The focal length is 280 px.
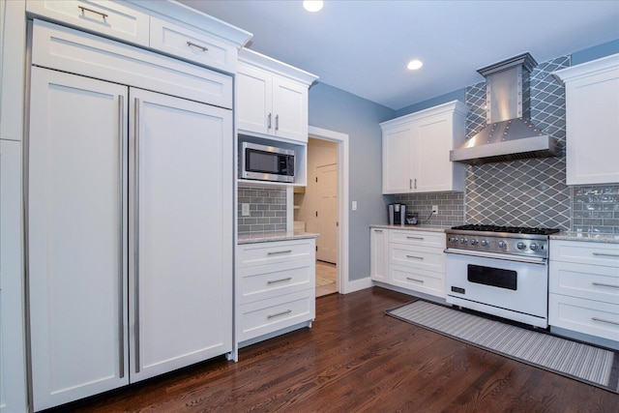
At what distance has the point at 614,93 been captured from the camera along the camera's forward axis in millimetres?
2377

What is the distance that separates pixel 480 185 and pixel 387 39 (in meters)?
2.14

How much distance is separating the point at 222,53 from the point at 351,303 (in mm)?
2879

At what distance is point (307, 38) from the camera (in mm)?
2637

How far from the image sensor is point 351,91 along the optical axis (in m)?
3.84

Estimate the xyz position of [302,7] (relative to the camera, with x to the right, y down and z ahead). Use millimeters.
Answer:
(-57, -1558, 2205)

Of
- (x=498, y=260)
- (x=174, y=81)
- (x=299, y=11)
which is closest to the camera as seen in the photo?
(x=174, y=81)

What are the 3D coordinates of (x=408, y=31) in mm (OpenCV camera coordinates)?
(891, -1573, 2533)

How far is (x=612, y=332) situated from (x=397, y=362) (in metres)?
1.74

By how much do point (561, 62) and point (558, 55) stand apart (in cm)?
8

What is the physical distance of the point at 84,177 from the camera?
61.1 inches

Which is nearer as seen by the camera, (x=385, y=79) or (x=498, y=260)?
(x=498, y=260)

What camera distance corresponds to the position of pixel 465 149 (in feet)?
10.4

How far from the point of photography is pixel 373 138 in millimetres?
4176

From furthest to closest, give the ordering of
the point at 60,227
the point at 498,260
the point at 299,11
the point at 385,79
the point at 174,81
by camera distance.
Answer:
the point at 385,79
the point at 498,260
the point at 299,11
the point at 174,81
the point at 60,227

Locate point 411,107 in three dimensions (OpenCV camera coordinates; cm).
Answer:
(157, -151, 433)

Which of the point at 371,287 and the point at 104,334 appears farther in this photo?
the point at 371,287

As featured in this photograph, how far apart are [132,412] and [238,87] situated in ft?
7.41

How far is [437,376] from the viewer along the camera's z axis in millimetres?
1934

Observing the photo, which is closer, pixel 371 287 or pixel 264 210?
pixel 264 210

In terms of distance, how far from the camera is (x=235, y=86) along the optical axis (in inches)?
82.4

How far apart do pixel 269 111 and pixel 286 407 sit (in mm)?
2222

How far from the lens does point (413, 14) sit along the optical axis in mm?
2307
